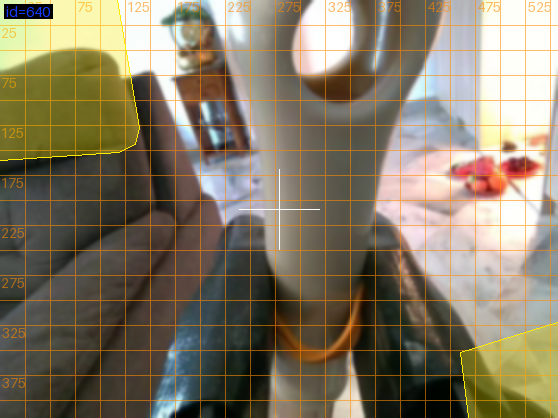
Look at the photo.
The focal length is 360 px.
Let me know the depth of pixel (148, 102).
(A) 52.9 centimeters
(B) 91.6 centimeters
B
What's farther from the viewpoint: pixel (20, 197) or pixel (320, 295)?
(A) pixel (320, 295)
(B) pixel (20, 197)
B
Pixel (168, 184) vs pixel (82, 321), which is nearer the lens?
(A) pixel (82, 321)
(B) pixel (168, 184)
A
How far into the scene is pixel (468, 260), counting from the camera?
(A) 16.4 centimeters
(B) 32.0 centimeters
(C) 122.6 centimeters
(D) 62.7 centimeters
C
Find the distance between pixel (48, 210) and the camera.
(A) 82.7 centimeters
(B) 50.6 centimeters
A
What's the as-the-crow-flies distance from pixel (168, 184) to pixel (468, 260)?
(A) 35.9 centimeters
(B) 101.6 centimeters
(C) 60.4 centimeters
B
